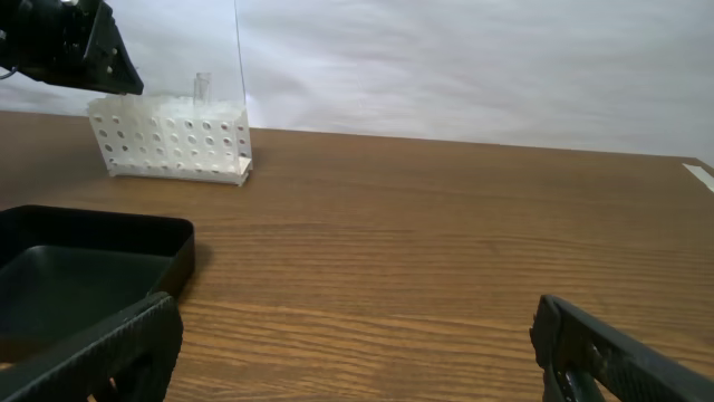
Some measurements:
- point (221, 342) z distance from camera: 28.3 cm
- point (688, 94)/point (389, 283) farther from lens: Point (688, 94)
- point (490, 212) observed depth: 45.3 cm
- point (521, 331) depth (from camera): 30.7 cm
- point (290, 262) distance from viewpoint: 36.1 cm
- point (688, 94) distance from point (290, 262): 66.1 cm
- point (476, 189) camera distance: 49.7 cm
